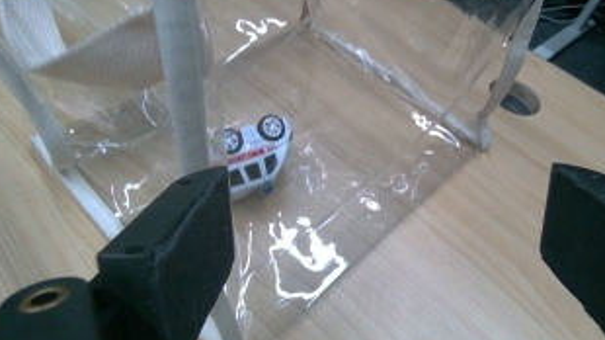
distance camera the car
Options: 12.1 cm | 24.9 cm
24.9 cm
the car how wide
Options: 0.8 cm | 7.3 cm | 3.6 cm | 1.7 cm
3.6 cm
